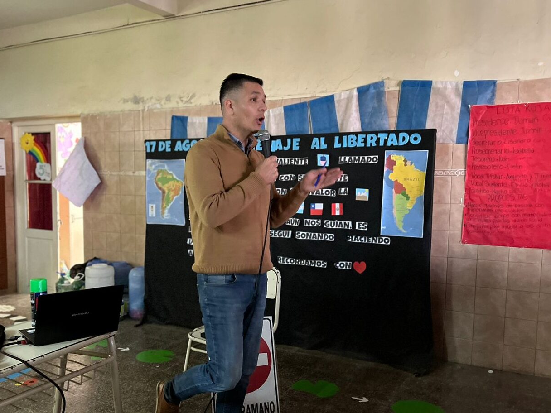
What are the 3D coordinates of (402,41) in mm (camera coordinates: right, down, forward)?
(930, -1206, 3296)

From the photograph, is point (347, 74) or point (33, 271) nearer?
point (347, 74)

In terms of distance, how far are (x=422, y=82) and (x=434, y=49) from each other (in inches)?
9.5

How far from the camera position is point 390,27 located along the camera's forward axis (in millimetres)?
3329

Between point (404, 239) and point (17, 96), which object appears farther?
point (17, 96)

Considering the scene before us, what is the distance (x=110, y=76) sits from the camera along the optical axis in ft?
15.3

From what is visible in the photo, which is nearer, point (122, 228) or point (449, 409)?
point (449, 409)

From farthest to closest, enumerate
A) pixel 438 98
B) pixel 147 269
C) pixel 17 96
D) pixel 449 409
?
pixel 17 96, pixel 147 269, pixel 438 98, pixel 449 409

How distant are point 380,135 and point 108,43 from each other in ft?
9.92

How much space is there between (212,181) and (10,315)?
12.6ft

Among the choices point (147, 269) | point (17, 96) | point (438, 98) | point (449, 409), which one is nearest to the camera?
point (449, 409)

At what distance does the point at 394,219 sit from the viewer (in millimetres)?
3258

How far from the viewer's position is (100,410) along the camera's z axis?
2631mm

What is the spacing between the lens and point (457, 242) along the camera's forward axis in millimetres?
3232

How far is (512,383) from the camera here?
2.96m

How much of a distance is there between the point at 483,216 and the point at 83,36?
427cm

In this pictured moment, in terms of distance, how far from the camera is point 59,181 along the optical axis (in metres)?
4.79

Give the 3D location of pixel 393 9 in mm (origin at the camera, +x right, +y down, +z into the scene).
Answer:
(869, -1444, 3303)

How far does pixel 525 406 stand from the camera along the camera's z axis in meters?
2.68

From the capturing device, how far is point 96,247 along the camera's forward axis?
487cm

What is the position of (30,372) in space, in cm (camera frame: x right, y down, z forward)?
(-165, 112, 309)

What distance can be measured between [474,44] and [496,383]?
2.29 m

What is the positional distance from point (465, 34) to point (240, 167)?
213 centimetres
